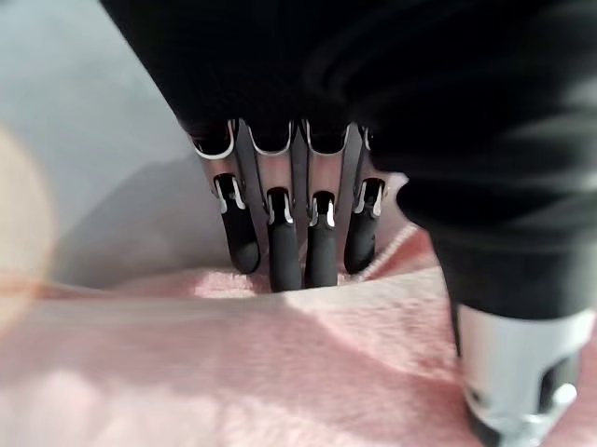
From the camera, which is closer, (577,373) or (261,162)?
(577,373)

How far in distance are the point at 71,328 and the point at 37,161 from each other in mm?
83

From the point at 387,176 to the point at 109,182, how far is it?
5.34 inches

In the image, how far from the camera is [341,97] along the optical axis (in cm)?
6.3

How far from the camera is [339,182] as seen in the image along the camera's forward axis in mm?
118

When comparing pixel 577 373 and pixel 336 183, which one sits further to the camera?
pixel 336 183

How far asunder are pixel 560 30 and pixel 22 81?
19.4cm

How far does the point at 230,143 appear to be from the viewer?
4.27 inches

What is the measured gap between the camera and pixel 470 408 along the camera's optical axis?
0.312ft

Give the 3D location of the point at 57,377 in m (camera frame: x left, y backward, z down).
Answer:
(0.109, -0.129, 0.060)

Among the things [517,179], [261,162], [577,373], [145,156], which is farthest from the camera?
[145,156]

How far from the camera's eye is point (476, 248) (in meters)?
0.06

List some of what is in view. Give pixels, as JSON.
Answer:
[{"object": "towel", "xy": [233, 355]}]

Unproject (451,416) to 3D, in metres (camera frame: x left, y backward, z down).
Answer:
(-0.051, -0.103, 0.062)

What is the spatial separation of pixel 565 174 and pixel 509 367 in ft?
0.17

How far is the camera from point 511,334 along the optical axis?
68mm

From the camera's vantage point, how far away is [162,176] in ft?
0.48

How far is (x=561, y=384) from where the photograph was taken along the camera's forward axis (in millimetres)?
70
